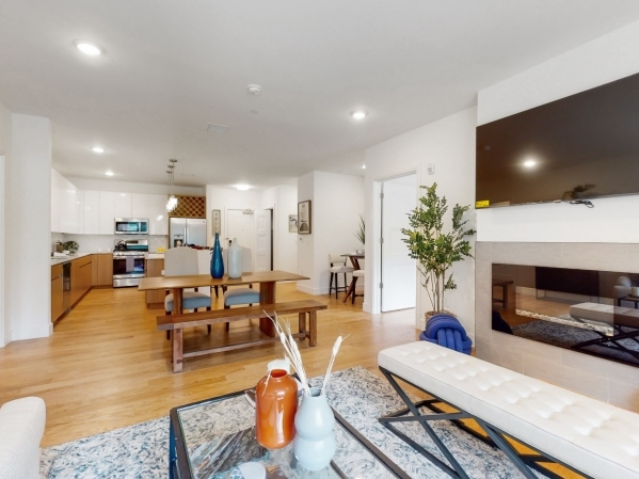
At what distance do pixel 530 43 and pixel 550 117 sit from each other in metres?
0.57

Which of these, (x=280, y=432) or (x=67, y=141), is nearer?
(x=280, y=432)

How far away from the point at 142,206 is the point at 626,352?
8518 millimetres

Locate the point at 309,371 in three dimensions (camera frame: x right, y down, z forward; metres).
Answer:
(-0.08, 1.16, 2.80)

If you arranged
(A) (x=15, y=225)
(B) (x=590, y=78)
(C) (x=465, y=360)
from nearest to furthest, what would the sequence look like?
(C) (x=465, y=360) → (B) (x=590, y=78) → (A) (x=15, y=225)

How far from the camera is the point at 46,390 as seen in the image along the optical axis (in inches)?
96.1

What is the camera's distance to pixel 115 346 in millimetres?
3418

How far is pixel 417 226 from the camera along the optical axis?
3513 mm

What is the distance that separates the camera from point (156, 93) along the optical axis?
121 inches

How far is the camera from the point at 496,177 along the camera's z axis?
282 cm

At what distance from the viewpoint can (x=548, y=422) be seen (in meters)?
1.24

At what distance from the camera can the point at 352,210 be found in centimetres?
676

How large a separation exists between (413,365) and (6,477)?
169cm

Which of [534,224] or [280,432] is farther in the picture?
[534,224]

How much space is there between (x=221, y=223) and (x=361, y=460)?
7.83 meters

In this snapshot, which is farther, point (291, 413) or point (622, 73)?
point (622, 73)

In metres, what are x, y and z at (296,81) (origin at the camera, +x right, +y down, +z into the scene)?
(-0.20, -1.39, 2.83)

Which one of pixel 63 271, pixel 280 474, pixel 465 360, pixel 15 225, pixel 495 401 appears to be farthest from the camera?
pixel 63 271

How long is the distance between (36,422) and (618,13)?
3.76 m

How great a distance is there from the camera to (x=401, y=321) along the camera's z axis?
4.40m

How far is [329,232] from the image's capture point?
6473mm

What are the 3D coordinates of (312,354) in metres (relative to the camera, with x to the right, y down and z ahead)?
(-0.07, 1.15, 3.20)

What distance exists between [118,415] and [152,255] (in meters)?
5.77
